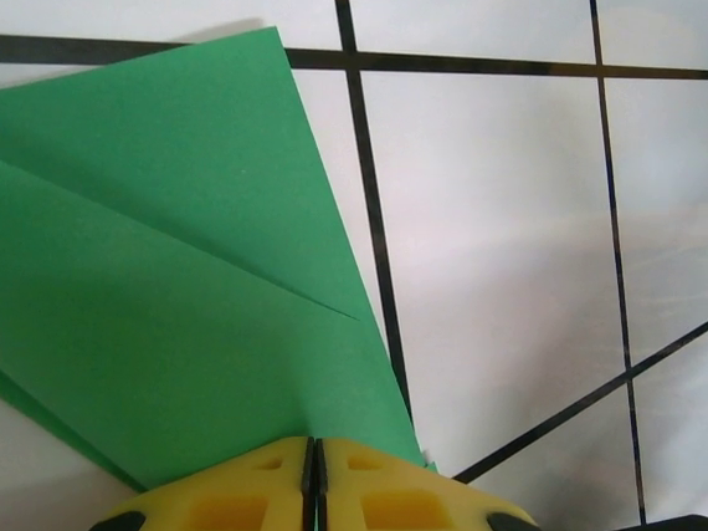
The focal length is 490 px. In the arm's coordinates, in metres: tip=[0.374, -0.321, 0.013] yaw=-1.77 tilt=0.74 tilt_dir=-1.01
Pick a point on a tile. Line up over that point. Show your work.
Tile: pixel (491, 168)
Where the gripper would land: (305, 454)
Error right in the picture: about 0.055 m
Error up in the picture: about 0.064 m
Picture right, in the arm's axes = (cos(yaw), sin(yaw)) = (cos(-1.77), sin(-1.77)) = (-0.198, -0.980)
Picture up, in the arm's axes = (-sin(yaw), cos(yaw)) = (0.980, -0.198)
Move = error right * picture right + error up * picture up = 0.055 * (-0.198, -0.980) + 0.064 * (0.980, -0.198) = (0.052, -0.067) m
Target = tip + move = (0.374, -0.321) + (0.052, -0.067) = (0.426, -0.388) m
Distance to move = sqrt(0.052^2 + (-0.067)^2) = 0.085 m
Already lined up (within 0.02 m)? 0.085 >= 0.02, so no
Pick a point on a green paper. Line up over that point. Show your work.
Green paper: pixel (134, 193)
Where the gripper would land: (305, 454)
Error right in the picture: about -0.033 m
Error up in the picture: about 0.048 m
Picture right, in the arm's axes = (cos(yaw), sin(yaw)) = (cos(-1.77), sin(-1.77)) = (-0.198, -0.980)
Picture up, in the arm's axes = (-sin(yaw), cos(yaw)) = (0.980, -0.198)
Move = error right * picture right + error up * picture up = -0.033 * (-0.198, -0.980) + 0.048 * (0.980, -0.198) = (0.054, 0.023) m
Target = tip + move = (0.374, -0.321) + (0.054, 0.023) = (0.428, -0.298) m
Distance to move = sqrt(0.054^2 + 0.023^2) = 0.059 m
Already lined up (within 0.02 m)? 0.059 >= 0.02, so no
